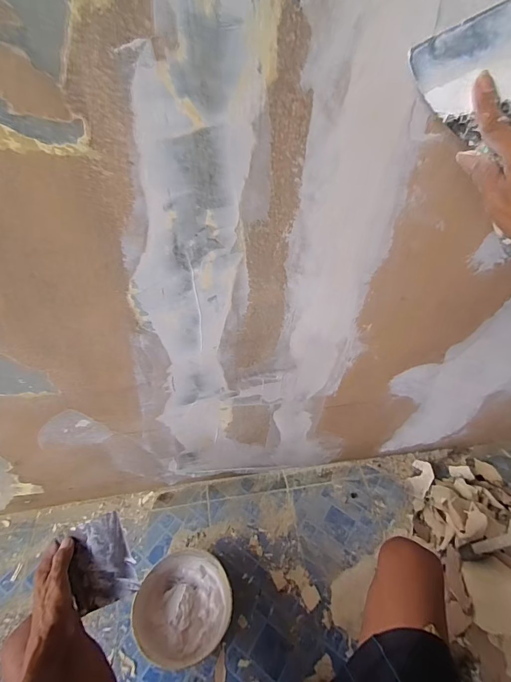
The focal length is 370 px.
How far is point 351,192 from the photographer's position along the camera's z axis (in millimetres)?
404

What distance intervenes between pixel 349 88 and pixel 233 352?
0.36m

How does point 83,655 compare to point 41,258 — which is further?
point 83,655

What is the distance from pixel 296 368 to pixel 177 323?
0.23m

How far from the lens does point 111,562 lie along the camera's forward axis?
0.55 m

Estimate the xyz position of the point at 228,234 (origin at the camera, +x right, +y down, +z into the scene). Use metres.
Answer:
(-0.031, -0.121, 0.417)

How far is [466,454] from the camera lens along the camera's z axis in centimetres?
102.6

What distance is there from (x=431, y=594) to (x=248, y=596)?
0.41m

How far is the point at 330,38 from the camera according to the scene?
0.984 feet

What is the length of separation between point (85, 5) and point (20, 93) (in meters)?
0.09

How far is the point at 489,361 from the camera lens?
0.72 m

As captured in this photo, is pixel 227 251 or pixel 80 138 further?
pixel 227 251

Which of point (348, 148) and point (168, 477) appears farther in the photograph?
point (168, 477)

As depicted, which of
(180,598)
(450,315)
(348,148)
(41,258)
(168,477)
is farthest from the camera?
(168,477)

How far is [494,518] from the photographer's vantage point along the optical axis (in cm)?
88.1

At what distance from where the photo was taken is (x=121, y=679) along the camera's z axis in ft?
2.29

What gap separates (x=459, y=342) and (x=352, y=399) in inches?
8.80

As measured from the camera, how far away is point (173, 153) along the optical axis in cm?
34.6

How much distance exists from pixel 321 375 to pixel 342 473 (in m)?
0.44

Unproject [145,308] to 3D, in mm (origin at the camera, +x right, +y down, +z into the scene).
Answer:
(-144, -43, 480)

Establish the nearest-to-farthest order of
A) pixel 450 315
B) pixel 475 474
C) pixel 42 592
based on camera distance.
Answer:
pixel 42 592
pixel 450 315
pixel 475 474

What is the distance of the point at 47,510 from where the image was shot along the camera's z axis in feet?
2.94

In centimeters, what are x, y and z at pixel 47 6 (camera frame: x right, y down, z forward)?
(-14.7, -23.6, 26.0)
